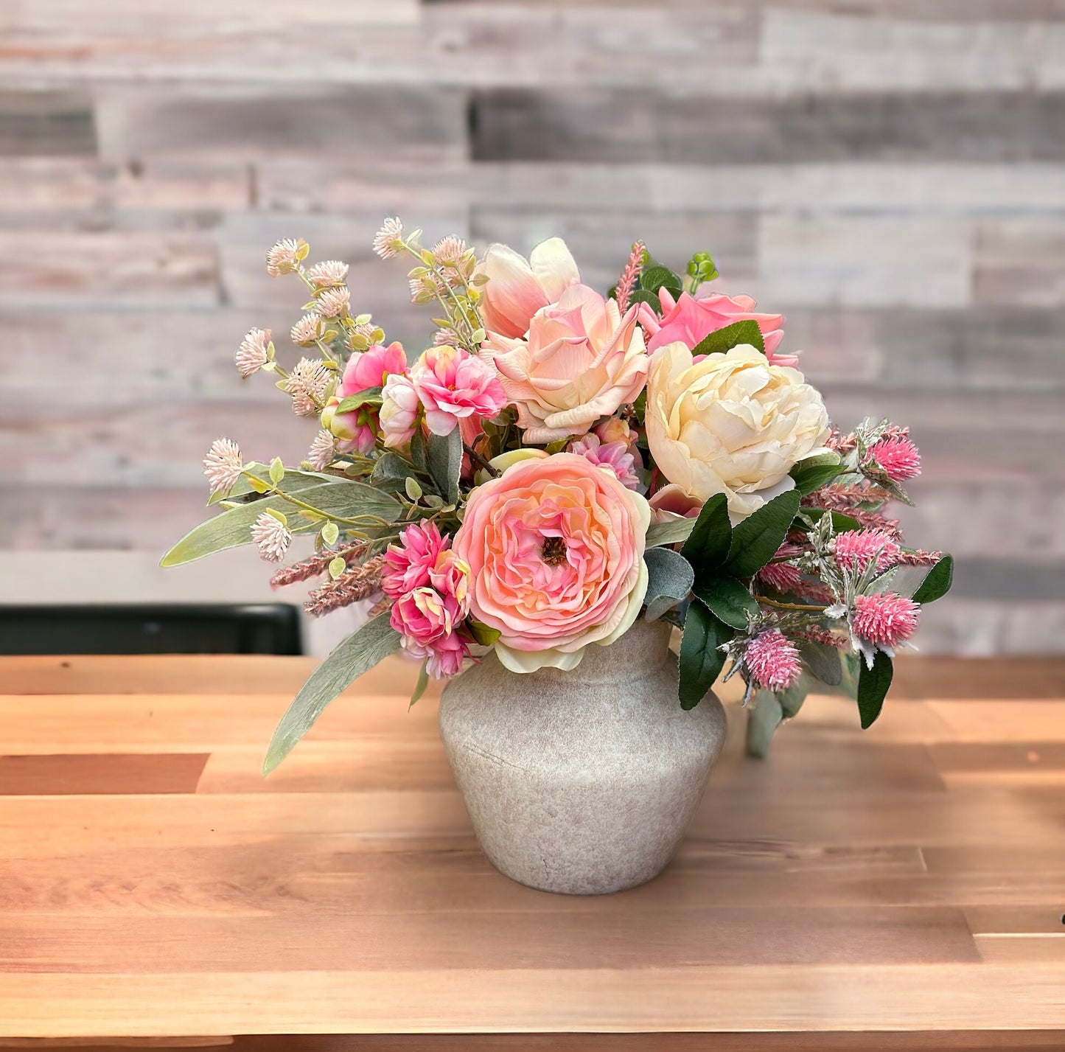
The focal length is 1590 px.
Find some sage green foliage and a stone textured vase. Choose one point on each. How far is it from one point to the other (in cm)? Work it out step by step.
Sage green foliage: pixel (247, 513), depth ~ 84.6 cm
Stone textured vase: pixel (581, 764), depth ~ 85.9 cm
Gap across the image ~ 22.3 cm
Depth gap = 85.9 - 84.6 = 1.3 cm
Distance = sqrt(gap across the image**2 + depth gap**2) = sqrt(22.3**2 + 1.3**2) = 22.3 cm
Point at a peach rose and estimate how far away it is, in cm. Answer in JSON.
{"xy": [554, 559], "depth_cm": 83.2}
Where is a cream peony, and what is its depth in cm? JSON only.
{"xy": [730, 424], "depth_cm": 80.9}
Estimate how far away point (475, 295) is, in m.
0.873
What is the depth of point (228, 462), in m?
0.812
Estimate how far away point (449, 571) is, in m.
0.801
